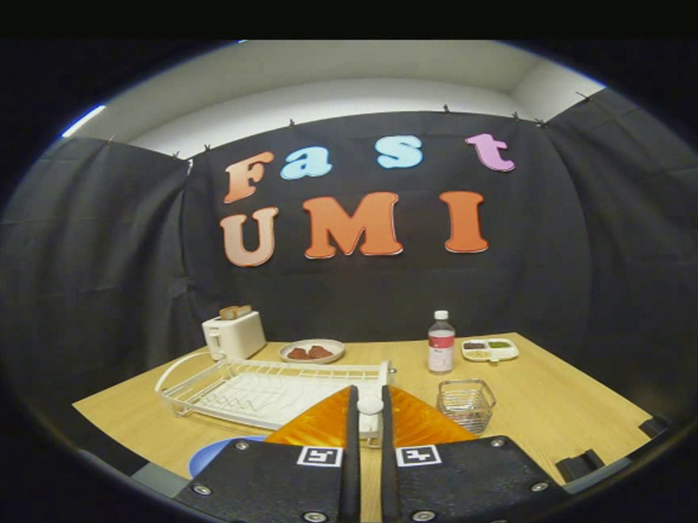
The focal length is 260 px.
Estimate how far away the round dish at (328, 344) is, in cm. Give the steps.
Actual size: about 20.0 cm
Opposite edges: (279, 351), (344, 351)
Apparent size = 344 - 279 = 65 px
Distance from the camera = focal length * actual size / apparent size = 260 * 20.0 / 65 = 80.0 cm
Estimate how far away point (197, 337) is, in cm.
102.9
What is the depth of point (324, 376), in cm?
60.4
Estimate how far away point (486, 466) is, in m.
0.057
